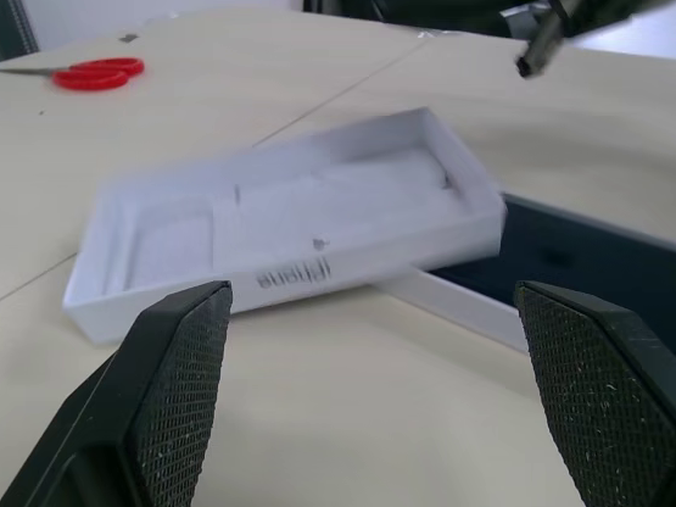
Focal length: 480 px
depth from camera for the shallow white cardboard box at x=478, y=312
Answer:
20.9 centimeters.
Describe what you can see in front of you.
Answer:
Your two black, textured gripper fingers frame a pale tabletop. A shallow white box with iPhone lettering sits tilted on it, next to another white box part with a dark surface. Red-handled scissors lie farther back on the left, and a dark object with a blurred end pokes in at the top right.
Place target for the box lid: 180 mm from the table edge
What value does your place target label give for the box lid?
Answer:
180 mm
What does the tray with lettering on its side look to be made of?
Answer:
It looks to be made of white cardboard.
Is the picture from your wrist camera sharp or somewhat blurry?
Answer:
It is somewhat blurry, with soft edges on many of the objects.
